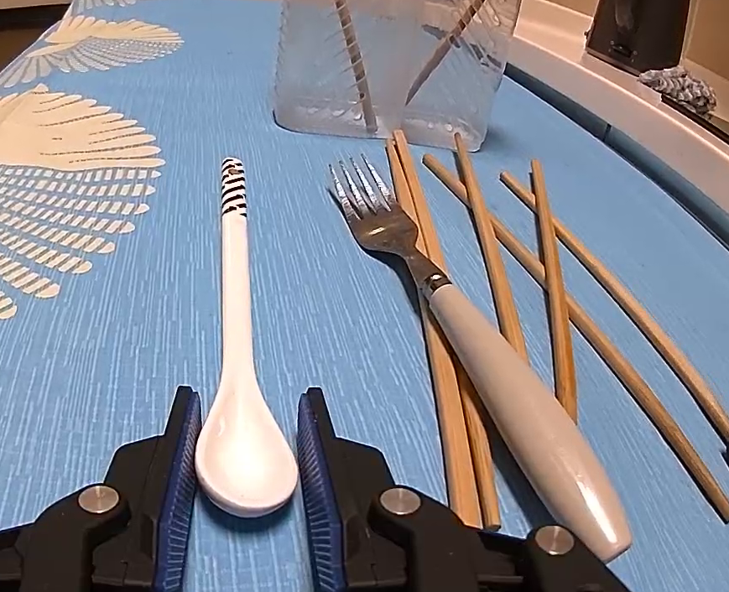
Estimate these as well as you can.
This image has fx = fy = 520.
Operator: what is distance between the spot at pixel (613, 568) and the spot at pixel (50, 102)
In centimeters, please. Answer in JSON.
Robot: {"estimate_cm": 36.0}
Operator: If you measured from the camera, would the spot at pixel (491, 430) or the spot at pixel (377, 487) be closer? Answer in JSON.
Robot: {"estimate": "spot at pixel (377, 487)"}
Operator: Checking: how far is the spot at pixel (203, 268) from my camera right now? In centimeters, please. Answer in JSON.
Robot: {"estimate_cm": 17.5}
Operator: what depth is the spot at pixel (246, 465) at
In centimeters, please. Answer in JSON.
Robot: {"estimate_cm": 10.8}
Operator: Find the distance between the spot at pixel (613, 568) and the camera. In centimeters, please. Answer in JSON.
Robot: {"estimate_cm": 11.3}
Operator: Please give distance of the spot at pixel (203, 268) from the spot at pixel (491, 430). In centimeters, please. Answer in JSON.
Robot: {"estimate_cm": 11.0}
Operator: How far does the spot at pixel (246, 465) sit from the spot at pixel (377, 487)? In centimeters, please. Answer in JSON.
Robot: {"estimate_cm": 3.4}
